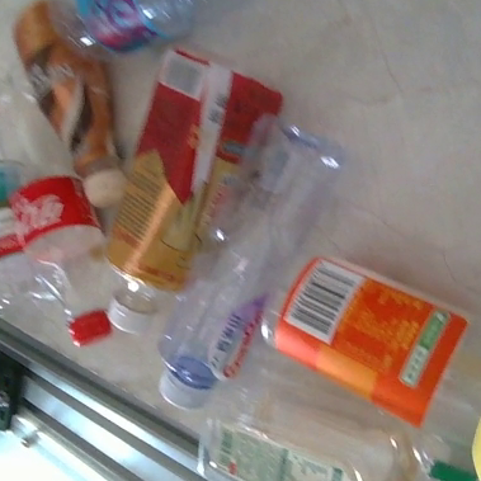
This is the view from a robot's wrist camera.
Which way does the red-and-gold bottle located at (184, 169) slide in the picture if it's pulled toward the orange bottle located at (362, 334), left or right? -> right
If y counts upward from the bottom of the image, does min(y of the green bottle located at (292, 474), y of the red-and-gold bottle located at (184, 169)) equal the y of the green bottle located at (292, 474)? -> yes
In standard image pixel coordinates, would the check x(the red-and-gold bottle located at (184, 169)) > x(the orange bottle located at (362, 334)) pass? -> no
If the brown bottle located at (70, 86) and the green bottle located at (292, 474) got mixed up and traded places, where would the brown bottle located at (70, 86) sit relative to the green bottle located at (292, 474) afterward, right or left? -> right
Which statement about distance from the camera is true: the brown bottle located at (70, 86) is nearer or the orange bottle located at (362, 334) is nearer? -> the orange bottle is nearer
Does the orange bottle located at (362, 334) fall short of being as close to the camera as the brown bottle located at (70, 86)? -> no
